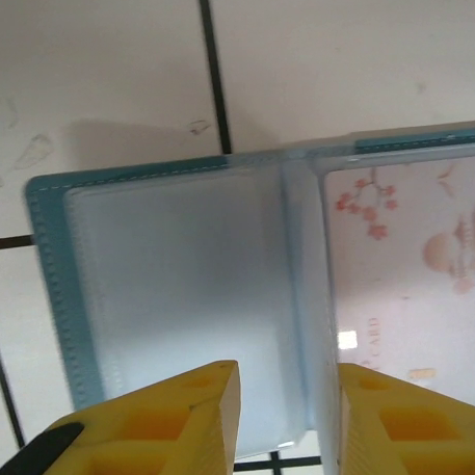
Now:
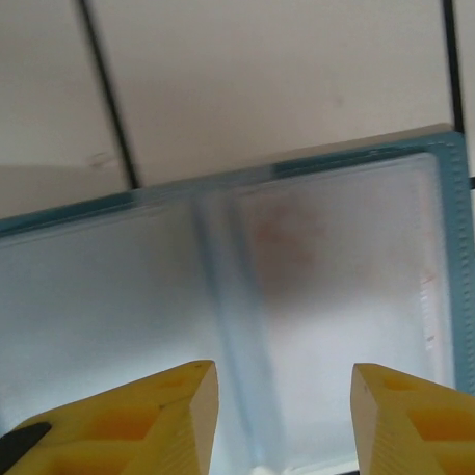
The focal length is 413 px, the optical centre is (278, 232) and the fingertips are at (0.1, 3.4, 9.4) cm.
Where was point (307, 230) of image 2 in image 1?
[382, 205]
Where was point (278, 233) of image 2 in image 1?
[355, 205]
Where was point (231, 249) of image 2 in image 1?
[309, 218]
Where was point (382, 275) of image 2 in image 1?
[450, 255]
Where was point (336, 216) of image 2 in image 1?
[411, 194]
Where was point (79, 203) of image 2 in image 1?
[175, 163]
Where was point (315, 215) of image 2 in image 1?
[391, 191]
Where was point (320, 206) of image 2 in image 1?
[397, 183]
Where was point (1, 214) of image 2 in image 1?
[107, 165]
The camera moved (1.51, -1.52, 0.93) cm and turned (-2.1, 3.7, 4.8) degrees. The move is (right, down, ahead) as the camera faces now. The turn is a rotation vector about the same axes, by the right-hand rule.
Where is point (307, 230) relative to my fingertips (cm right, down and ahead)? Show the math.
In image 1: (382, 205)
Lens distortion: small
Without the rotation = (382, 205) rotated by (2.1, -3.7, -4.8) degrees = (351, 183)
Shift in y = 183 - 230 = -47 px
Pixels from centre = 183 - 232 = -49 px
Depth = (focal length · move down - pixels from centre · move ahead) / shift = (413 · (-1.52) - (-49) · 0.93) / (-47) = (-627.76 - (-45.57)) / (-47) = -582.19 / (-47) = 12.4 cm
Right of the camera = (x - centre x) · depth / focal length = (307 - 278) · 12.4 / 413 = 0.9 cm
Down from the camera = (y - centre y) · depth / focal length = (230 - 232) · 12.4 / 413 = -0.1 cm
From the fingertips = (right, down, depth) - fingertips = (0.9, -0.1, 12.4) - (0.1, 3.4, 9.4) = (0.8, -3.5, 3.0) cm
Between the fingers? no
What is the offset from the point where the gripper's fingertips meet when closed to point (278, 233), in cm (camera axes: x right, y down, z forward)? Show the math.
In image 1: (355, 205)
Lens distortion: small
Without the rotation = (355, 205) rotated by (2.1, -3.7, -4.8) degrees = (325, 185)
Shift in y = 185 - 233 = -48 px
Pixels from centre = 185 - 232 = -47 px
Depth = (focal length · move down - pixels from centre · move ahead) / shift = (413 · (-1.52) - (-47) · 0.93) / (-48) = (-627.76 - (-43.71)) / (-48) = -584.05 / (-48) = 12.2 cm
Right of the camera = (x - centre x) · depth / focal length = (278 - 278) · 12.2 / 413 = 0.0 cm
Down from the camera = (y - centre y) · depth / focal length = (233 - 232) · 12.2 / 413 = 0.0 cm
From the fingertips = (right, down, depth) - fingertips = (0.0, 0.0, 12.2) - (0.1, 3.4, 9.4) = (-0.1, -3.4, 2.8) cm
Between the fingers? no
